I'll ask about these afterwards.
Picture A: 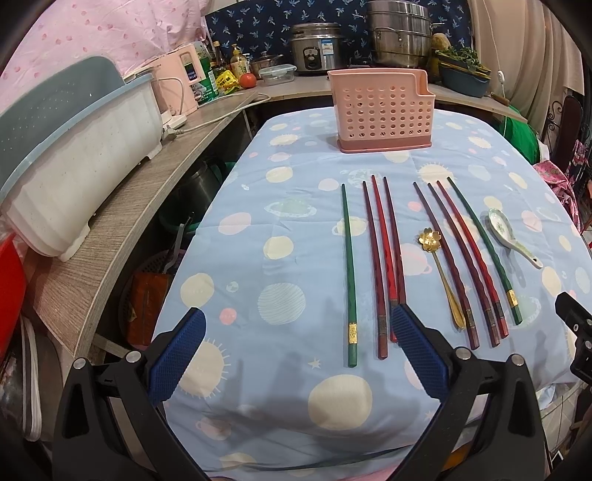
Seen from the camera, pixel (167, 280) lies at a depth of 40.1 cm.
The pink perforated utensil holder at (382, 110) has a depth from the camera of 31.2 cm.
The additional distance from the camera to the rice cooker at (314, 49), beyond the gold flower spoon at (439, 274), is 47.9 cm.
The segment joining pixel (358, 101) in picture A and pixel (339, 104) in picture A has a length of 3.1 cm.
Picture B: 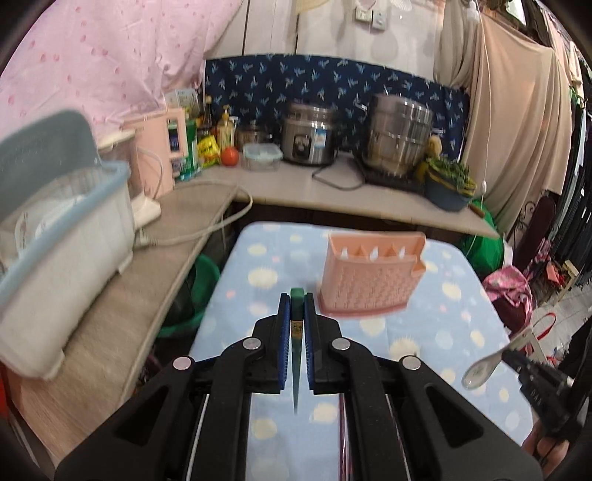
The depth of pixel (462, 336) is 34.9 cm.
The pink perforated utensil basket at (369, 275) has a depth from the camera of 33.8 cm.
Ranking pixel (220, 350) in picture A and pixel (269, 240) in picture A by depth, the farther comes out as pixel (269, 240) in picture A.
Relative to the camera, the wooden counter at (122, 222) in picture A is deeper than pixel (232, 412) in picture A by 10.2 cm.
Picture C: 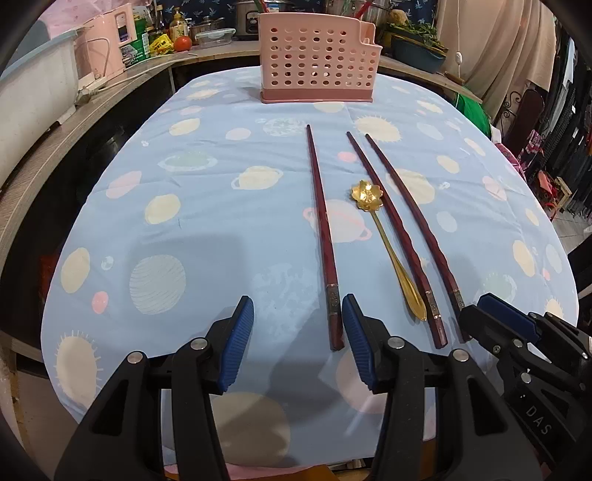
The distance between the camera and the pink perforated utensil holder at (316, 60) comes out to 24.4 cm.
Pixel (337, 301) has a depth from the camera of 13.1 cm.
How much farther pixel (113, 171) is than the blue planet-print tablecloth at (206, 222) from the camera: 3.9 cm.
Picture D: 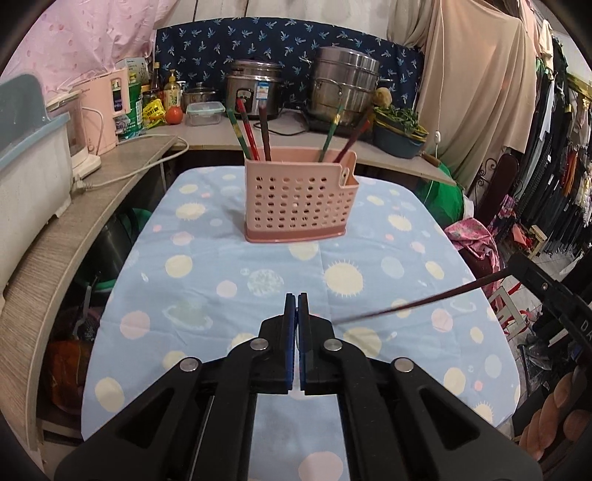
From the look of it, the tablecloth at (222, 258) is 34.0 cm from the camera.
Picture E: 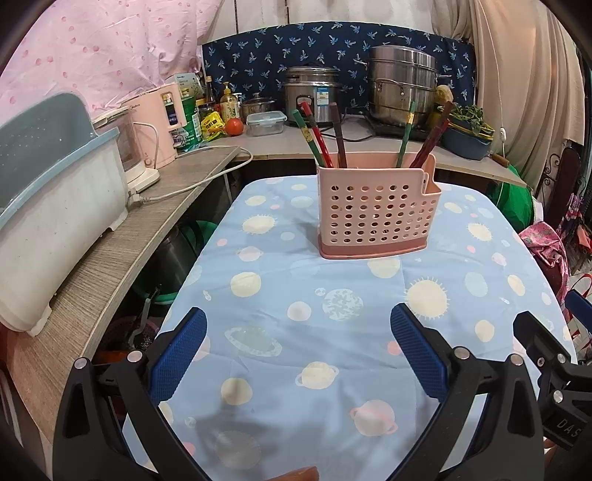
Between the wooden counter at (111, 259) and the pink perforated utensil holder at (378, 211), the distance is 40.9 cm.
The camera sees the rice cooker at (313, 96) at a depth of 74.0 cm.
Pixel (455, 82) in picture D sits 77.2 cm from the camera.
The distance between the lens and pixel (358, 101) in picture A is 30.5 cm.
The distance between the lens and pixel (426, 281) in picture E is 28.5 cm.
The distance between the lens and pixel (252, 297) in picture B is 42.2 cm.
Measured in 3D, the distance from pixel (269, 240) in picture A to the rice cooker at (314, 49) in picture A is 88.3 cm.
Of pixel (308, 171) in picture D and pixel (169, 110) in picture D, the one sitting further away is pixel (169, 110) in picture D.
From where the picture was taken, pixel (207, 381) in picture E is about 20.6 cm away.
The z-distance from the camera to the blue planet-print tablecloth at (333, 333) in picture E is 24.9 cm.
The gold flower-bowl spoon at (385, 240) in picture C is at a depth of 16.1 cm.
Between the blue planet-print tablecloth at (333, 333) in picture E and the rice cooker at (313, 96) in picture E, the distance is 81.7 cm.
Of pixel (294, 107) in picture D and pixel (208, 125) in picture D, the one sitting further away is pixel (294, 107) in picture D.
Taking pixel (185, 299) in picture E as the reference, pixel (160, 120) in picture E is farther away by 20.8 cm.
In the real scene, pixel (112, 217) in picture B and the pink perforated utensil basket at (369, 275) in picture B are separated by 41.8 cm, point to point.
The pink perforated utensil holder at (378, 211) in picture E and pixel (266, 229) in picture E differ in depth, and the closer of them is the pink perforated utensil holder at (378, 211) in picture E.
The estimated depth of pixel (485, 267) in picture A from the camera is 18.5 cm.
